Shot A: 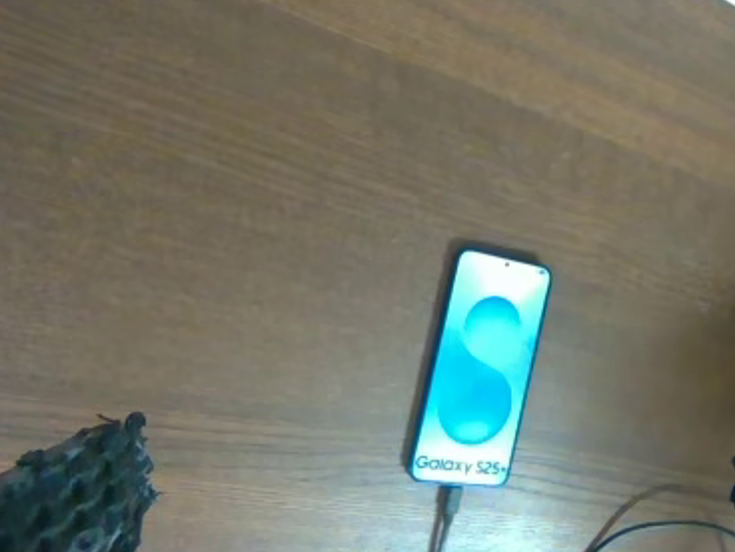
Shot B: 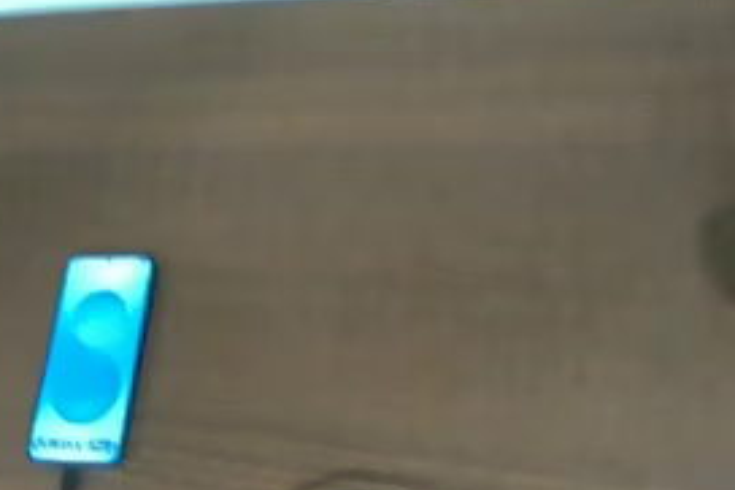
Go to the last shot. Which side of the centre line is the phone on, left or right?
left
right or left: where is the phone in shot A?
right
